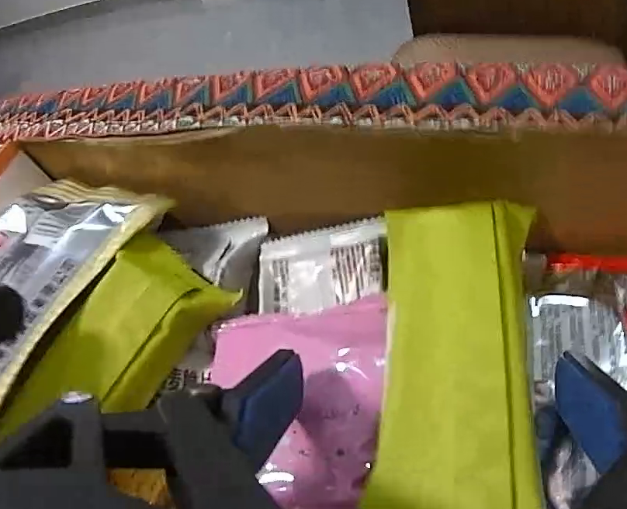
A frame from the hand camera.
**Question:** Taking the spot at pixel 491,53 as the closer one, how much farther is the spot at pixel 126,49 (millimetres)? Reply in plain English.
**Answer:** 1638 mm, approximately.

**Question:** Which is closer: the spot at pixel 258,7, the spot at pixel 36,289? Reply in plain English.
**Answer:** The spot at pixel 36,289, by the look of it.

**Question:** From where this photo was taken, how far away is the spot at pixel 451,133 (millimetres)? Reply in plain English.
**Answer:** It's 186 mm away.

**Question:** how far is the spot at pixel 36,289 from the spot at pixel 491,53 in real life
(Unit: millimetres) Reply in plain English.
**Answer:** About 768 mm.

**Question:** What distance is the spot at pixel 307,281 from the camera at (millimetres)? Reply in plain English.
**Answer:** I'd say 222 mm.

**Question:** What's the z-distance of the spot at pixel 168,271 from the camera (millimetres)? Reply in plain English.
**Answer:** I'd say 215 mm.

